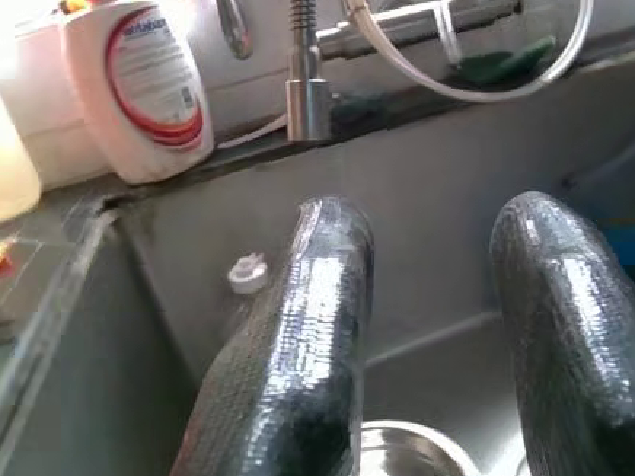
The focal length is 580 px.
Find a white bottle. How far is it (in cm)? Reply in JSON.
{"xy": [136, 82], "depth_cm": 41.2}
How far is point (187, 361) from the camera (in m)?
0.467
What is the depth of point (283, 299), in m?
0.067
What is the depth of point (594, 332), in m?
0.063
